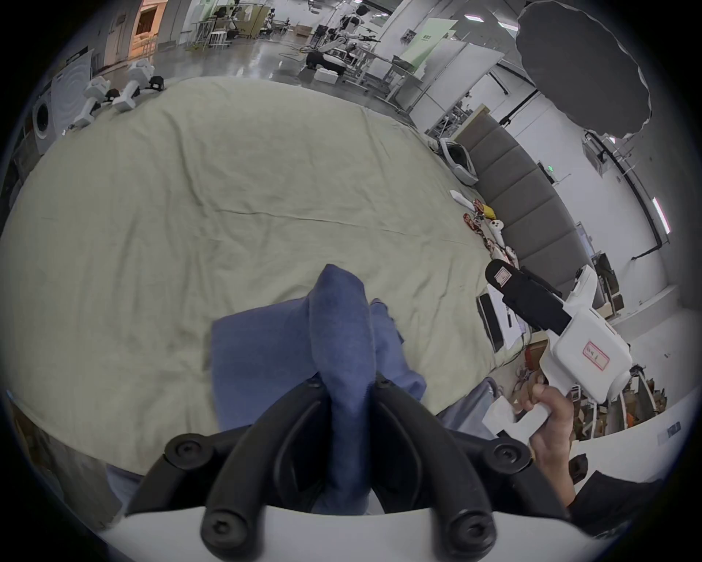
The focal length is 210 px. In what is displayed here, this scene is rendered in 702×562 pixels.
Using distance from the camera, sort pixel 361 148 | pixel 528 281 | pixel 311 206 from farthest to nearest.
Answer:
pixel 361 148 > pixel 311 206 > pixel 528 281

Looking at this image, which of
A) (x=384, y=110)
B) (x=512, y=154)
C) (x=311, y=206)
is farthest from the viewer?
(x=384, y=110)

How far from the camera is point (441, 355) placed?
36.0 centimetres

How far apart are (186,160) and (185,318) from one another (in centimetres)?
30.2

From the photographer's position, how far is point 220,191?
276 mm

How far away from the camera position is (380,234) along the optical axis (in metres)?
0.402

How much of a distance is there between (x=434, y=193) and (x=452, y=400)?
1.969 feet

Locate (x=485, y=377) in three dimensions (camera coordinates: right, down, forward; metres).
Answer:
(0.328, 0.234, 0.405)

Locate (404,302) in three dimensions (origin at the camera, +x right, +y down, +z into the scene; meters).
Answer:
(0.097, 0.036, 0.363)

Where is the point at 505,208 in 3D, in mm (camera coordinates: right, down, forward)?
(713, -342, 749)

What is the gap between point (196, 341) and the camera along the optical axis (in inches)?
7.51

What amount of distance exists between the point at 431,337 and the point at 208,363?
14.16 inches

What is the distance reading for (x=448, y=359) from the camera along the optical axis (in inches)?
14.30

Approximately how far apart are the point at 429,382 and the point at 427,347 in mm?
64

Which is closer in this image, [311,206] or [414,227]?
[311,206]

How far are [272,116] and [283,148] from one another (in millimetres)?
172

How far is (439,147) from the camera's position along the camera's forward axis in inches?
33.73

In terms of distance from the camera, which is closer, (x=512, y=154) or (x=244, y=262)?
(x=244, y=262)

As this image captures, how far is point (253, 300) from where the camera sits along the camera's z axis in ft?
0.798

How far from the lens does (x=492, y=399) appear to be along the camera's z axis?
41.4cm

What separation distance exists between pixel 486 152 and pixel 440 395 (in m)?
1.123

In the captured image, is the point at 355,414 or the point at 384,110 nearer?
the point at 355,414

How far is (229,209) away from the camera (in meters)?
0.273
